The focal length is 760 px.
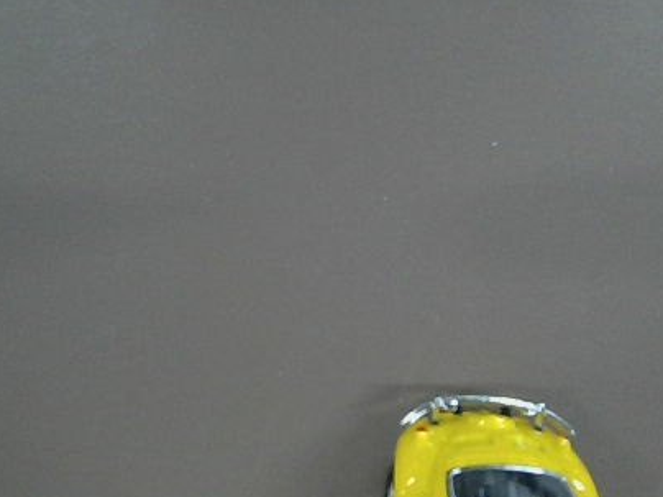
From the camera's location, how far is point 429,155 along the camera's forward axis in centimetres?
22.6

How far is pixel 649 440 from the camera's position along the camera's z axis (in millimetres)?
192

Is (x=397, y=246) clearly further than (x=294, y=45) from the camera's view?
No

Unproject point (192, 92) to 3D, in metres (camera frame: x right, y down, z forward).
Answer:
(-0.043, -0.048, 0.232)

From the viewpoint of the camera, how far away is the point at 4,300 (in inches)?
7.96

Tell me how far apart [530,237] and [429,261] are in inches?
1.20

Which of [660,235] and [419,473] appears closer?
[419,473]

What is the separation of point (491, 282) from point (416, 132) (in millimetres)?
53

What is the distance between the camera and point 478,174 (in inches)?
8.79

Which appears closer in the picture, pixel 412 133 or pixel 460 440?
pixel 460 440

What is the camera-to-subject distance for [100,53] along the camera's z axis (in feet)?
0.78

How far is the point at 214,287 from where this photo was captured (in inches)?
8.10

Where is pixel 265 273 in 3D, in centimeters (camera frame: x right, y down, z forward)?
(-1.8, 0.7, 20.8)

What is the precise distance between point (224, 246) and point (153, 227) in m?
0.02

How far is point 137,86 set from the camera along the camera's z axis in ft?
0.76

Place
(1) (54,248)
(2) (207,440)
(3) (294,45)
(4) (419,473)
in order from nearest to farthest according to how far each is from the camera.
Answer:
(4) (419,473)
(2) (207,440)
(1) (54,248)
(3) (294,45)

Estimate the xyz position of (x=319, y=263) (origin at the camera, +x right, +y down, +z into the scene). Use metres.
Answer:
(-0.003, 0.004, 0.210)

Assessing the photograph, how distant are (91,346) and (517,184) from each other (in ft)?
0.42

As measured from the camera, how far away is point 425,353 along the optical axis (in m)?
0.20

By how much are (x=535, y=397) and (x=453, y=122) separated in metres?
0.09

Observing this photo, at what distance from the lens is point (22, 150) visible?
0.22 meters

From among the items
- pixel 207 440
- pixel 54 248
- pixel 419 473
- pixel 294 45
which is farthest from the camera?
pixel 294 45
